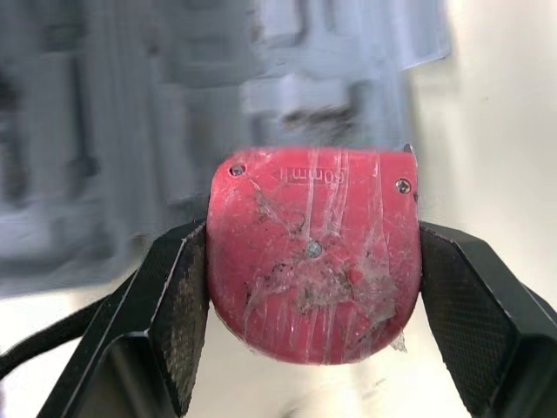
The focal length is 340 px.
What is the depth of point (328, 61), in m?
0.158
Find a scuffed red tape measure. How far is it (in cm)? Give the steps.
Location: (314, 256)
Endpoints: (314, 149), (314, 363)
Size in pixels = 363 - 149 = 214 px
Actual size: about 5.5 cm
Distance = focal length * actual size / size in pixels = 340 * 5.5 / 214 = 8.7 cm
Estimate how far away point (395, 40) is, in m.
0.151
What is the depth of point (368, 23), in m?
0.156
